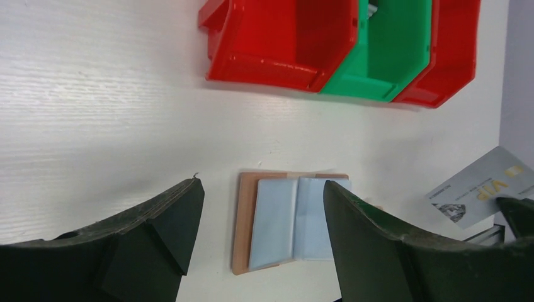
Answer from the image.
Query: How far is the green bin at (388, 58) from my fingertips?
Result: 279 millimetres
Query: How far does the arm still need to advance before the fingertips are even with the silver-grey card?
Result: 66 millimetres
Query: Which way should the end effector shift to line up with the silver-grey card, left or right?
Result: Right
